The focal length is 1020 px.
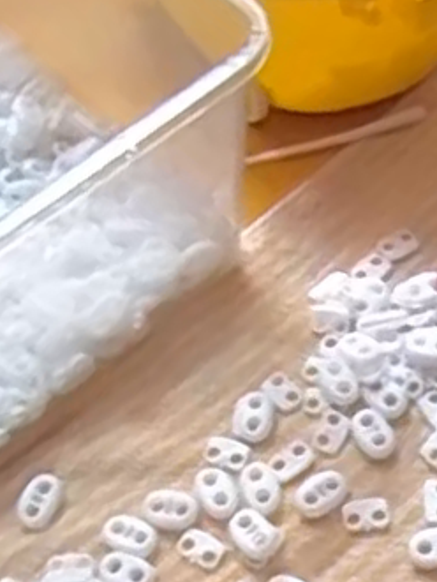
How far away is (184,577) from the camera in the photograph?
0.40m

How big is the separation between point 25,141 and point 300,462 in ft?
0.69

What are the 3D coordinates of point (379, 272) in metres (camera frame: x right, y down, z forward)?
(0.074, -0.008, 0.463)

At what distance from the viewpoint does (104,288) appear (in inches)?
17.33

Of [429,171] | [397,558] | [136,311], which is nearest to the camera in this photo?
[397,558]

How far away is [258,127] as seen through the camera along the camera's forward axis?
20.77 inches

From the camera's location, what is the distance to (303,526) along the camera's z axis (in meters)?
0.40

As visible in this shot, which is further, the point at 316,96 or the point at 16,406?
the point at 316,96

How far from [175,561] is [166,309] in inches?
4.25

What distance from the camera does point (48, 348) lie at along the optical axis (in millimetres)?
434

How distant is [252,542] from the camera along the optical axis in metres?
0.40

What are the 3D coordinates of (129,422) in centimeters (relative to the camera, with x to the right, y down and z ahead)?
(-3.7, 5.6, 44.1)

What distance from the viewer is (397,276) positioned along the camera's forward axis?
45.8cm

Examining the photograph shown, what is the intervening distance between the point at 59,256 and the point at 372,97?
0.560 feet

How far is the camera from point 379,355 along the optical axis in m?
0.43

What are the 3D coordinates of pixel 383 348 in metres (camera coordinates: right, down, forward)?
(0.070, 0.025, 0.432)

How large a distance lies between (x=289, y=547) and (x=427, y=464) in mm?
65

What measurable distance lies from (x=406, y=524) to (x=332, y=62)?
0.21m

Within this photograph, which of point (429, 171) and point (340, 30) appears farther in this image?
point (429, 171)

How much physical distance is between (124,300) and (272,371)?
0.07m

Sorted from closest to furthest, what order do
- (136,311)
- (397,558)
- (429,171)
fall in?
(397,558) < (136,311) < (429,171)

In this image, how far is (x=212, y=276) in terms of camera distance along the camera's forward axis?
455mm

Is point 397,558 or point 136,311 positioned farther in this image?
point 136,311
